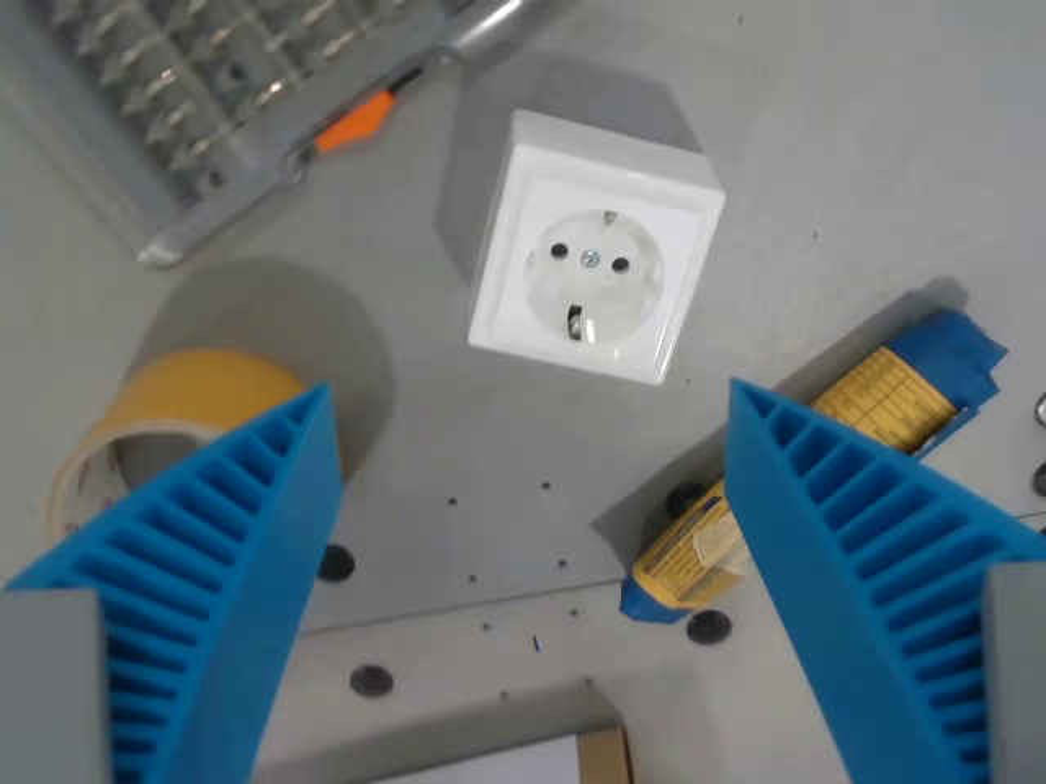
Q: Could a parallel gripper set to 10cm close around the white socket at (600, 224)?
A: yes
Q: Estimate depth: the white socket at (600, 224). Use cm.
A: 28.8cm
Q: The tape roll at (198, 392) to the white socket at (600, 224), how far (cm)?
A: 13.7cm
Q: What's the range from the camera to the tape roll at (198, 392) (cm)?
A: 31.4cm
